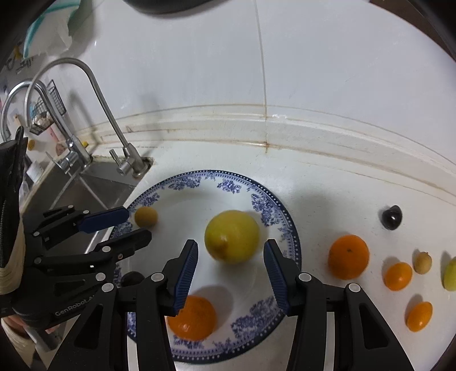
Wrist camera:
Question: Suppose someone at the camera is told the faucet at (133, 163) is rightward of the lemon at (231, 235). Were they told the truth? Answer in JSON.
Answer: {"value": "no"}

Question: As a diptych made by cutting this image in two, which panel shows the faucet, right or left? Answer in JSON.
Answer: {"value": "left"}

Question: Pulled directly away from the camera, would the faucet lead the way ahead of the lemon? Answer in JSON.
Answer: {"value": "yes"}

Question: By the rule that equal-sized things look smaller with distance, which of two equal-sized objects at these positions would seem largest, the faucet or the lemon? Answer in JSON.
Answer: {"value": "the lemon"}

